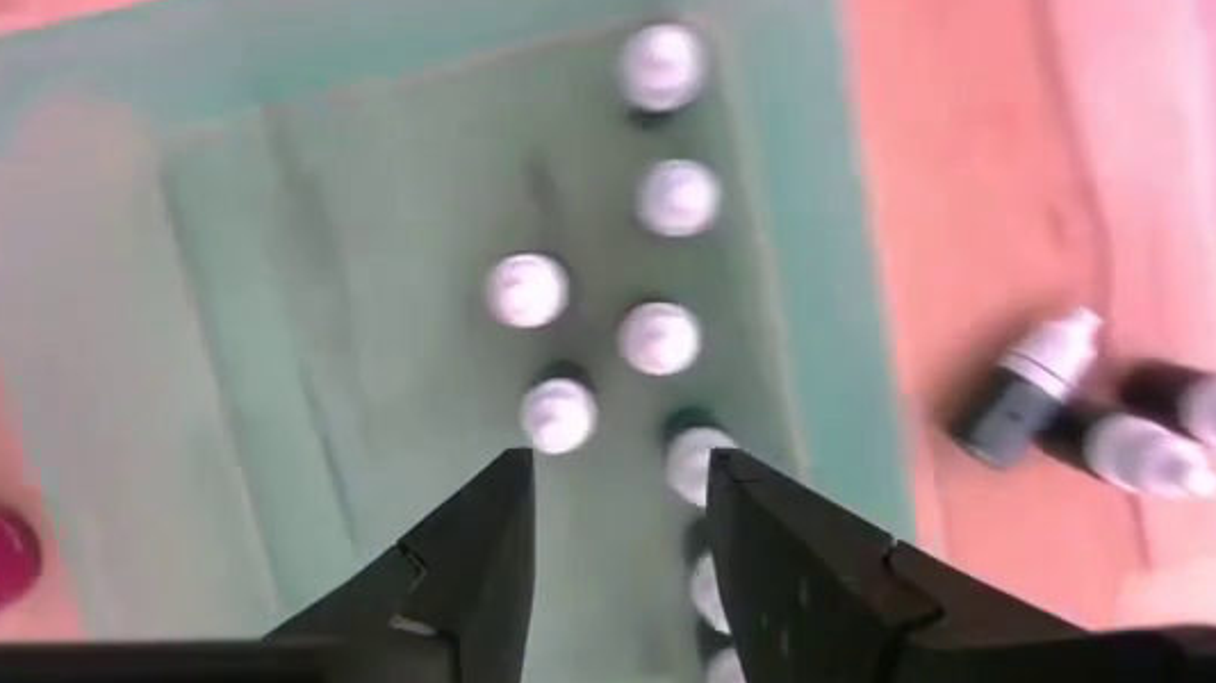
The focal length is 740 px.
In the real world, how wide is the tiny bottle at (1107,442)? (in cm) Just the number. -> 1.7
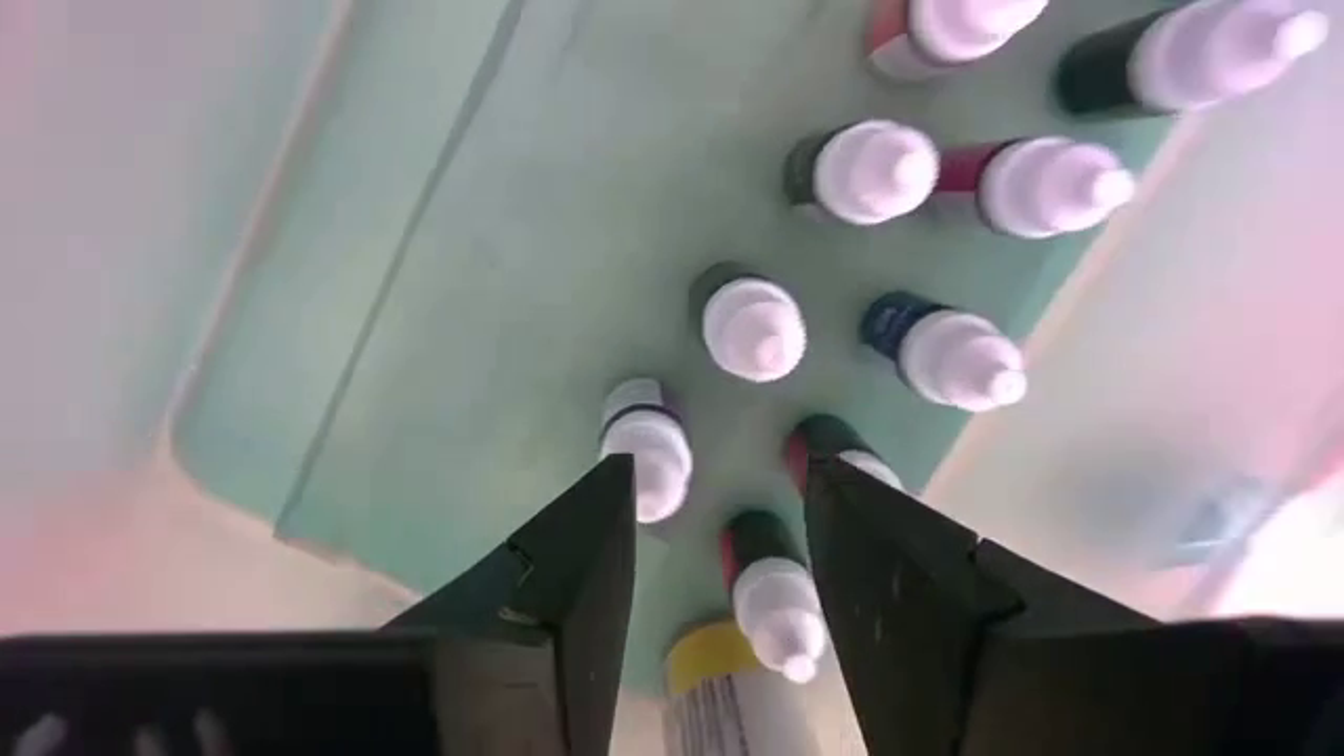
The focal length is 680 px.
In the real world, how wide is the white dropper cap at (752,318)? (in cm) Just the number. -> 1.9
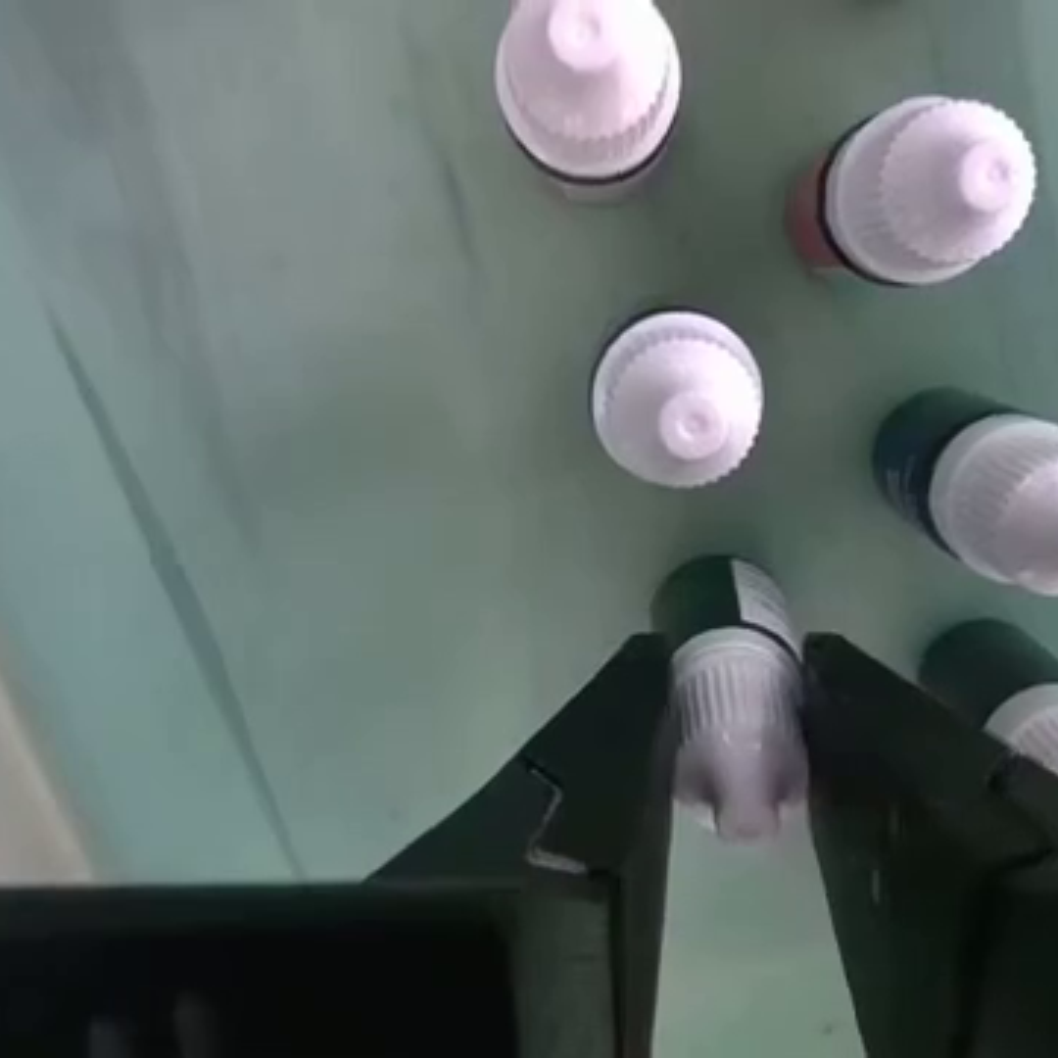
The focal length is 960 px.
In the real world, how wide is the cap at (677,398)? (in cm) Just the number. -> 1.7
